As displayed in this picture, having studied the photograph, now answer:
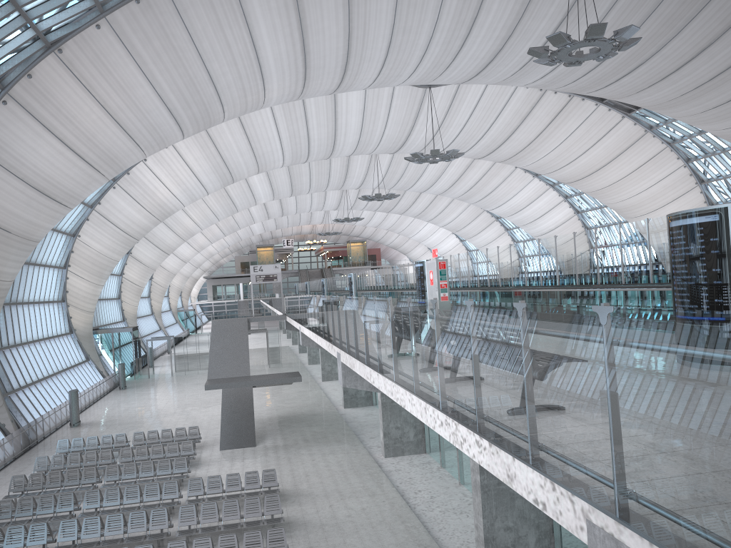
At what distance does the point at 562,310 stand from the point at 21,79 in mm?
24131

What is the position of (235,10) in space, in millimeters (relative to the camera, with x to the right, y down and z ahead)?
(-4946, -10013, 24032)

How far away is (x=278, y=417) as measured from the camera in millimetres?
31174

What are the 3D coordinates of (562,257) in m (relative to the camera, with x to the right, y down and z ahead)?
(5.05, -0.43, 16.24)

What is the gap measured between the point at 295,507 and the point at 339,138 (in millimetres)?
32773

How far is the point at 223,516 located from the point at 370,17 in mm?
20134

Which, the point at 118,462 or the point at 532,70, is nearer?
the point at 118,462

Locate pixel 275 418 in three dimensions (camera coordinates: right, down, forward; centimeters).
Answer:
(-441, 705, 3088)

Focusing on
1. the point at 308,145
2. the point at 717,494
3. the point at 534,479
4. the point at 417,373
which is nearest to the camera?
the point at 717,494

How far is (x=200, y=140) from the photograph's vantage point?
4145 cm

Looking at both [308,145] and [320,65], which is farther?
[308,145]

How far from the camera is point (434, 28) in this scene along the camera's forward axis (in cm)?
2786

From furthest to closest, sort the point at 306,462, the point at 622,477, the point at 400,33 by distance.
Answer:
the point at 400,33, the point at 306,462, the point at 622,477

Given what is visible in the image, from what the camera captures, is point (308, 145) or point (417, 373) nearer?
point (417, 373)

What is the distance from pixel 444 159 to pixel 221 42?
20248 mm

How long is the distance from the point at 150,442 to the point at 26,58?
14.9 m

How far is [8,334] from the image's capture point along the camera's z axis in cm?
3316

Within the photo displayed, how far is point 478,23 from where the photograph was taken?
2818cm

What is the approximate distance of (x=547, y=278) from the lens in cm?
1714

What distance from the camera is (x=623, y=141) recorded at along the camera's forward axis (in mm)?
47672

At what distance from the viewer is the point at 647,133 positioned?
46.8 metres

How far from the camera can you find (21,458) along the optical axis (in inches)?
1027

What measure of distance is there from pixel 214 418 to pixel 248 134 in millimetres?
19949
